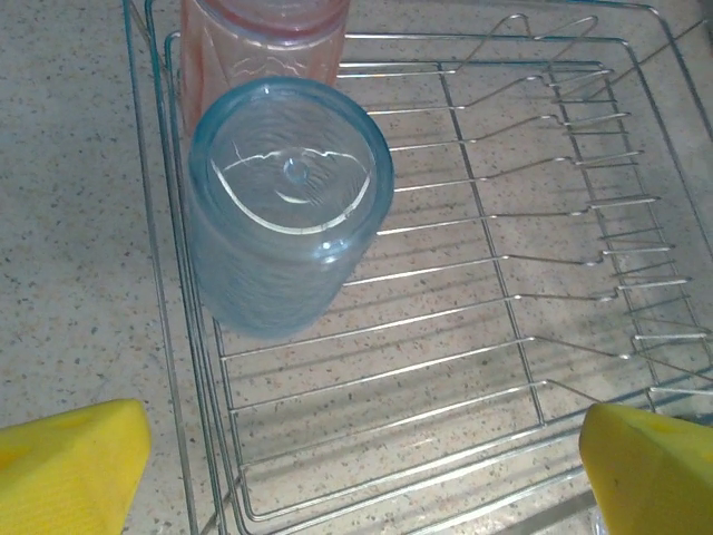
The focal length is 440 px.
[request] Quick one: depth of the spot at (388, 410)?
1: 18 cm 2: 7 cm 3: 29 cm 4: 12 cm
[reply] 3
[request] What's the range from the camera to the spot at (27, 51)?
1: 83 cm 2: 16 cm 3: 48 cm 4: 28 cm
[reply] 4
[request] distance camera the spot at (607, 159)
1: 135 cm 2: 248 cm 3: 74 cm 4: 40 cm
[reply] 4
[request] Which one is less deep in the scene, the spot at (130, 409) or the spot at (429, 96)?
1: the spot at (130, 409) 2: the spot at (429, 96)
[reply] 1
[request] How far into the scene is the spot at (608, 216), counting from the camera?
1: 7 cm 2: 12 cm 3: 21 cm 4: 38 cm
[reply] 4
